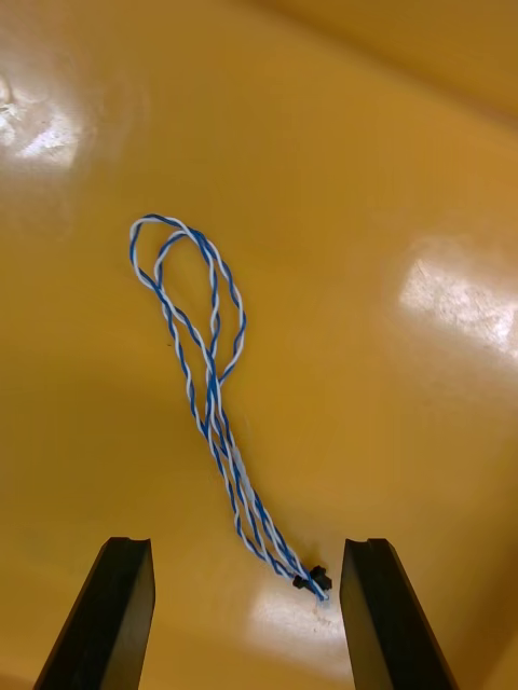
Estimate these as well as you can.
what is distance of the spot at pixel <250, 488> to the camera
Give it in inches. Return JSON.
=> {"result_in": 6.2}
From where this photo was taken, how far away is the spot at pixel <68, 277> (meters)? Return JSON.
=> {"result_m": 0.144}
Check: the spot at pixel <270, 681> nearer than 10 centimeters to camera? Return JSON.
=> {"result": false}
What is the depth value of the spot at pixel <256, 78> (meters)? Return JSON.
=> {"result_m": 0.132}
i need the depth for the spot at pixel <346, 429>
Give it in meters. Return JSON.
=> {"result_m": 0.156}
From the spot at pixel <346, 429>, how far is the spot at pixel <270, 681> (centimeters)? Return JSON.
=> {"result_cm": 11.8}
